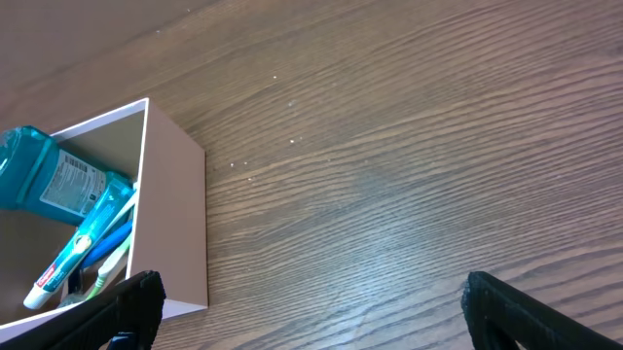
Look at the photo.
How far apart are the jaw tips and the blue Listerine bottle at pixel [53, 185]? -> Around 31.9 centimeters to the blue Listerine bottle at pixel [53, 185].
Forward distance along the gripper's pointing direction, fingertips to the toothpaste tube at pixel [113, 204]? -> Roughly 21.5 centimeters.
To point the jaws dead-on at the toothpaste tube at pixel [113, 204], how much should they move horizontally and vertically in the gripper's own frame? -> The in-plane displacement from the gripper axis to the toothpaste tube at pixel [113, 204] amounts to 20.8 centimeters left and 9.6 centimeters down.
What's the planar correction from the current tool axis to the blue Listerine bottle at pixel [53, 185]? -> The sideways and vertical offset from the gripper's axis to the blue Listerine bottle at pixel [53, 185] is 24.6 centimeters left and 6.3 centimeters down.
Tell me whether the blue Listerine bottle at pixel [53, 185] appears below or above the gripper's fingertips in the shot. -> The blue Listerine bottle at pixel [53, 185] appears above the gripper's fingertips in the shot.
